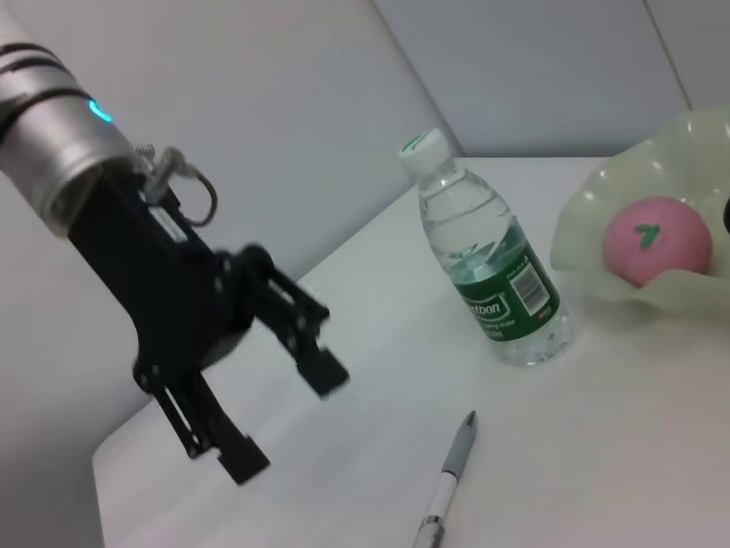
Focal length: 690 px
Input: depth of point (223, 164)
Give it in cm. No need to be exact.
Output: It's 86 cm away.
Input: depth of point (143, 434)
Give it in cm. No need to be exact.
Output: It's 79 cm away.
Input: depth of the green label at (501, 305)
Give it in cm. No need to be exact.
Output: It's 47 cm away.
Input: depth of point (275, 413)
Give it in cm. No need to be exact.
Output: It's 65 cm away.
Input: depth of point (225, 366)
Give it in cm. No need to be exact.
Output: It's 81 cm away.
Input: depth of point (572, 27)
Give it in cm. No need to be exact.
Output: It's 63 cm away.
